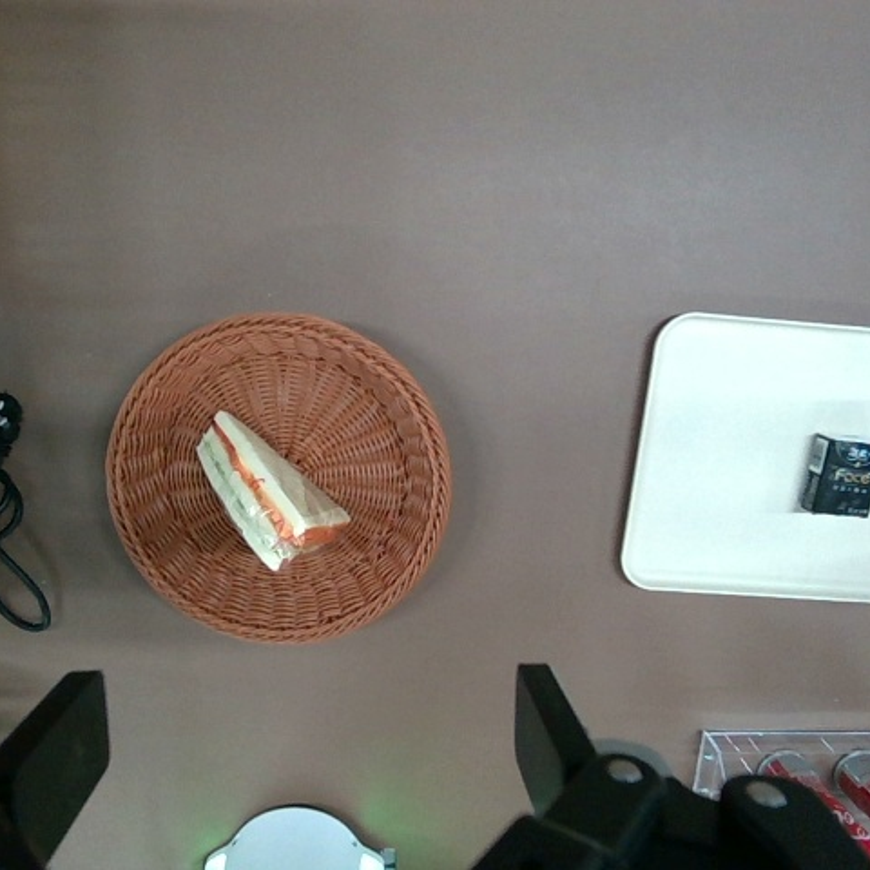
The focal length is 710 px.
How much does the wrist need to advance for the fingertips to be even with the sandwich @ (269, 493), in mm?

Counting only the direction the gripper points, the sandwich @ (269, 493) is ahead of the jaw tips by 388 millimetres.

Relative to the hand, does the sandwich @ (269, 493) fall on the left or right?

The sandwich @ (269, 493) lies to the gripper's left.

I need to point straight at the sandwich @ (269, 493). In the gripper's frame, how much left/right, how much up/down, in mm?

The alignment correction needed for the sandwich @ (269, 493) in the tool frame is 91 millimetres to the left and 52 millimetres down.

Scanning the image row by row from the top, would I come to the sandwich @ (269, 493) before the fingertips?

Yes.

